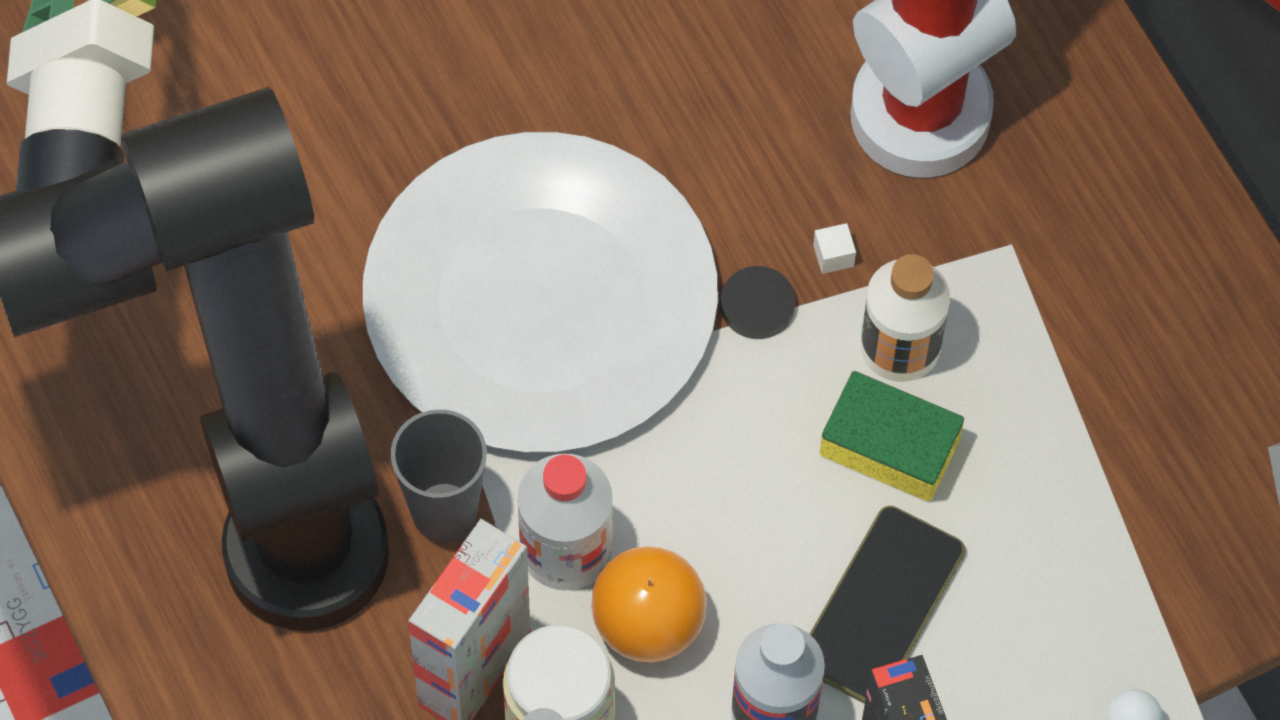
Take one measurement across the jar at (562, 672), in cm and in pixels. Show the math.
True span ≈ 7.4 cm
Edges: (505, 672), (613, 672)
Span in the image = 613 - 505 = 108 px
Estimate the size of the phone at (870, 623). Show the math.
True span ≈ 14.3 cm
Edges: (834, 687), (928, 523)
Span in the image = √((928 - 834)² + (687 - 523)²) = 189 px
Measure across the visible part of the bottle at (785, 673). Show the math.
True span ≈ 6.0 cm
Edges: (735, 669), (822, 676)
Span in the image = √((822 - 735)² + (676 - 669)²) = 87 px
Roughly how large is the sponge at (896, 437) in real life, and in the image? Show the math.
True span ≈ 9.1 cm
Edges: (833, 411), (949, 460)
Span in the image = √((949 - 833)² + (460 - 411)²) = 126 px
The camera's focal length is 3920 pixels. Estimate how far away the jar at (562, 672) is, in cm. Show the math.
Depth = focal length × true span / span in the image = 3920 × 7.4 / 108 = 268.6 cm
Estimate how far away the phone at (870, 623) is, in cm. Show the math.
Depth = focal length × true span / span in the image = 3920 × 14.3 / 189 = 296.6 cm
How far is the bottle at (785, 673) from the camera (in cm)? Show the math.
Depth = focal length × true span / span in the image = 3920 × 6.0 / 87 = 270.3 cm
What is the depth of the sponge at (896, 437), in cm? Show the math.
Depth = focal length × true span / span in the image = 3920 × 9.1 / 126 = 283.1 cm
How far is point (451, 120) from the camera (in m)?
2.99
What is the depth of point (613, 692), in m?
2.71
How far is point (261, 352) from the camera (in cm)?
254.3
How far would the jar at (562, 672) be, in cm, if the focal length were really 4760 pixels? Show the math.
Depth = focal length × true span / span in the image = 4760 × 7.4 / 108 = 326.1 cm
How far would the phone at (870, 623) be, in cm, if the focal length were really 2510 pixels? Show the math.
Depth = focal length × true span / span in the image = 2510 × 14.3 / 189 = 189.9 cm
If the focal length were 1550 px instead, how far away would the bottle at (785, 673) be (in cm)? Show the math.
Depth = focal length × true span / span in the image = 1550 × 6.0 / 87 = 106.9 cm
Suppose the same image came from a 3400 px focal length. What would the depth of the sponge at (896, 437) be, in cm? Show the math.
Depth = focal length × true span / span in the image = 3400 × 9.1 / 126 = 245.6 cm
